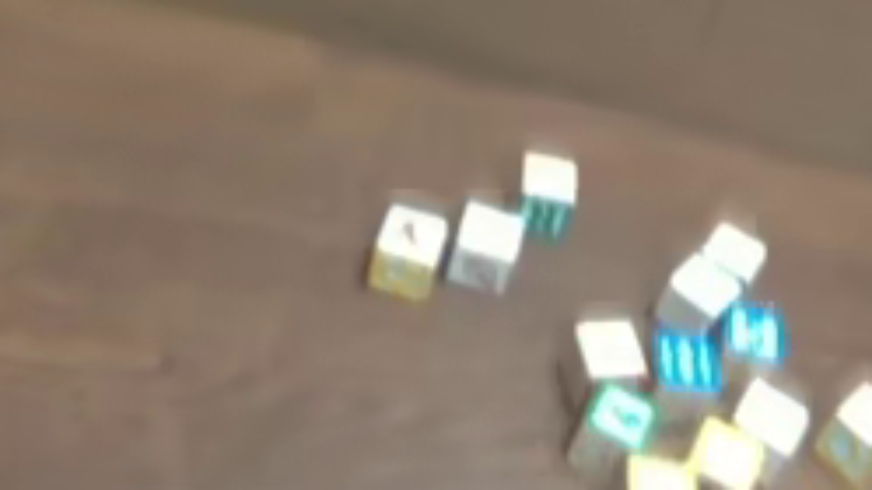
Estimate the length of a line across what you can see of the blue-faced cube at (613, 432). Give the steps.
Real size ≈ 4.3 cm
Endpoints: (591, 478), (633, 393)
Apparent size = √((633 - 591)² + (478 - 393)²) = 95 px
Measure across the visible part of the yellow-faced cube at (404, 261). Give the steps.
Real size ≈ 4.4 cm
Endpoints: (395, 292), (422, 209)
Apparent size = √((422 - 395)² + (292 - 209)²) = 87 px
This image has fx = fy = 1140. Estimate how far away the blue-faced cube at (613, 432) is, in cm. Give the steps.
Distance from the camera = focal length × real size / apparent size = 1140 × 4.3 / 95 = 51.6 cm
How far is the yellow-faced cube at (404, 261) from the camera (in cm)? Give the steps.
Distance from the camera = focal length × real size / apparent size = 1140 × 4.4 / 87 = 57.7 cm
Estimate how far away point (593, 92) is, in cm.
74.0
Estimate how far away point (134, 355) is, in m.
0.51
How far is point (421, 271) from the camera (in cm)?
56.0
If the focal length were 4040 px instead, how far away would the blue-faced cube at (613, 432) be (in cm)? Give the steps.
Distance from the camera = focal length × real size / apparent size = 4040 × 4.3 / 95 = 182.9 cm
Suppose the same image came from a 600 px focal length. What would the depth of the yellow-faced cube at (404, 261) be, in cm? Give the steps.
Distance from the camera = focal length × real size / apparent size = 600 × 4.4 / 87 = 30.3 cm
